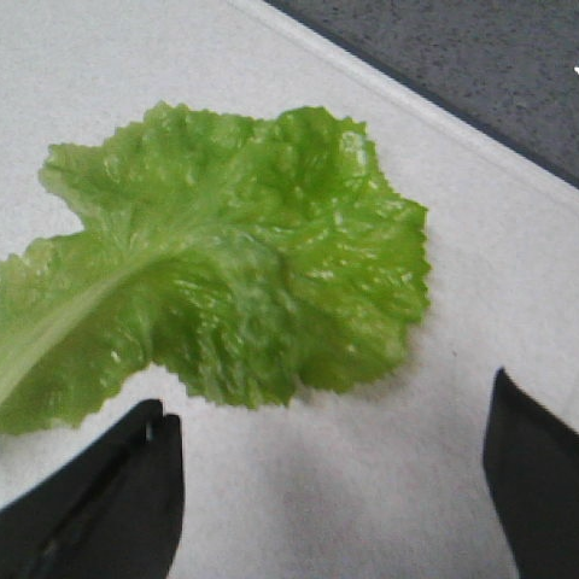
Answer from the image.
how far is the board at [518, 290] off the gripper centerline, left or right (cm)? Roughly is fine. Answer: Right: 7 cm.
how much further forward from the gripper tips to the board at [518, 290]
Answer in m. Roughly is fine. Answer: 0.10 m.
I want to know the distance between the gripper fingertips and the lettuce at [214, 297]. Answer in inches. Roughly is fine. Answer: 3 in.
